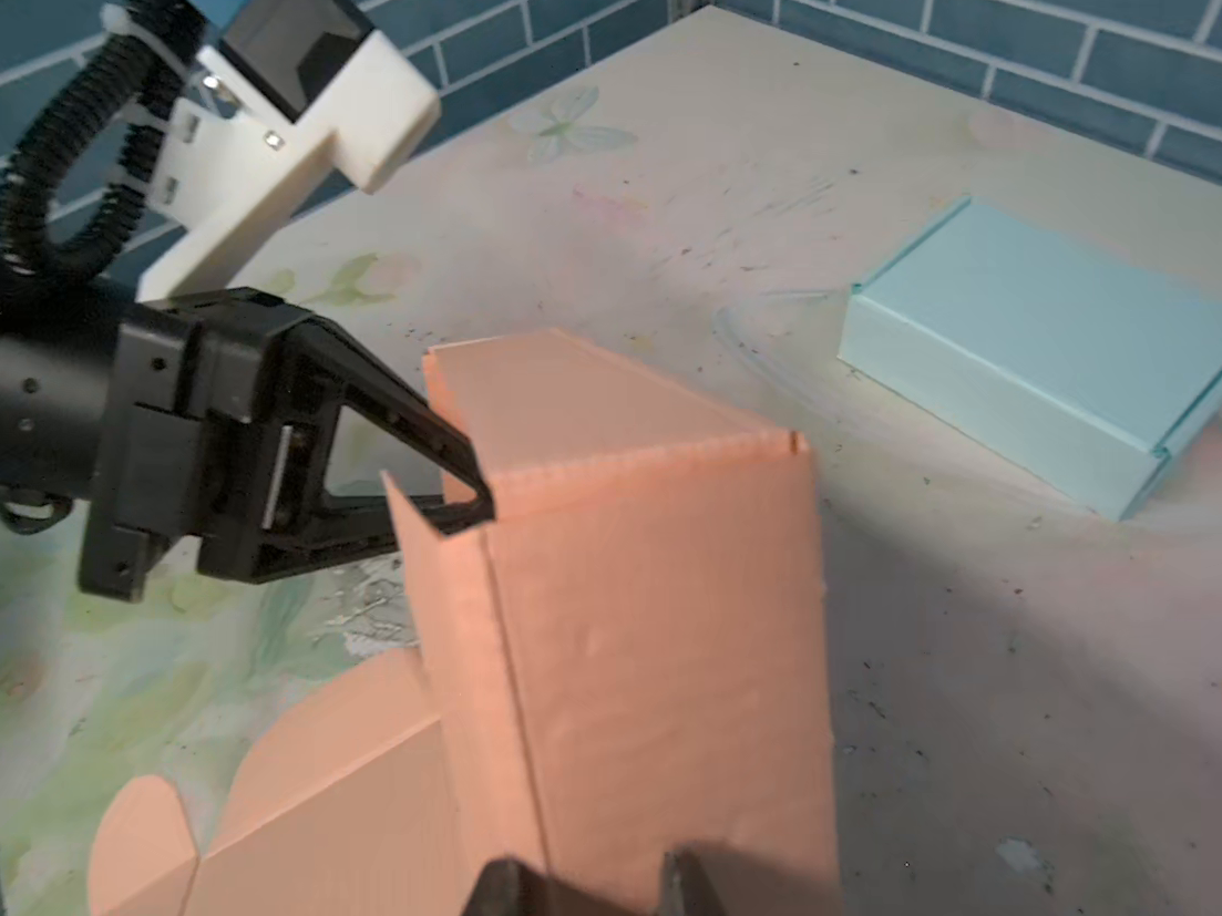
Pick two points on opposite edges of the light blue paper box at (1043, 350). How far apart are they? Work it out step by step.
Real size ≈ 11.1 cm
Edge pixels: (987, 444), (1102, 252)
Size in pixels = √((1102 − 987)² + (444 − 252)²) = 224 px
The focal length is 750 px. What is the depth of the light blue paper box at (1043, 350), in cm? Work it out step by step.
Distance = focal length × real size / size in pixels = 750 × 11.1 / 224 = 37.2 cm
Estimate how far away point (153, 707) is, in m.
0.339
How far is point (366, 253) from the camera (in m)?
0.536
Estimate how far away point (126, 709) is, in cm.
33.9
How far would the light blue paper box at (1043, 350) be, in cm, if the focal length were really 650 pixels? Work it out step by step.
Distance = focal length × real size / size in pixels = 650 × 11.1 / 224 = 32.2 cm
